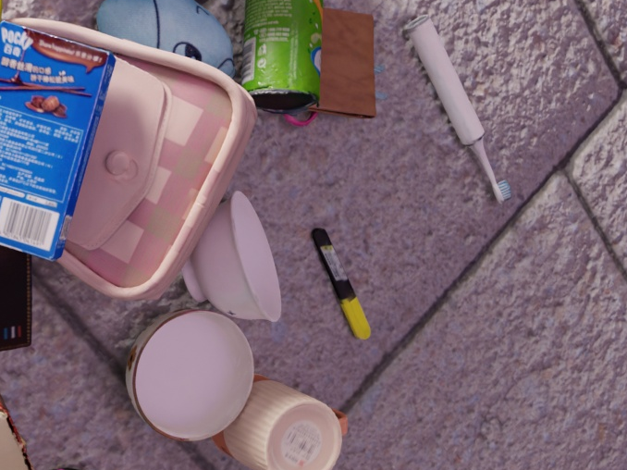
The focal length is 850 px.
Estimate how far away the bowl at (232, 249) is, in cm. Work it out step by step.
Endpoints: (238, 191), (238, 319)
Actual size ≈ 11.2 cm
Apparent size = 319 - 191 = 128 px
Depth = focal length · actual size / apparent size = 850 · 11.2 / 128 = 74.4 cm
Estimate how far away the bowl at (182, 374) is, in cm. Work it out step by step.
Endpoints: (190, 309), (190, 441)
Actual size ≈ 11.5 cm
Apparent size = 441 - 309 = 132 px
Depth = focal length · actual size / apparent size = 850 · 11.5 / 132 = 74.1 cm
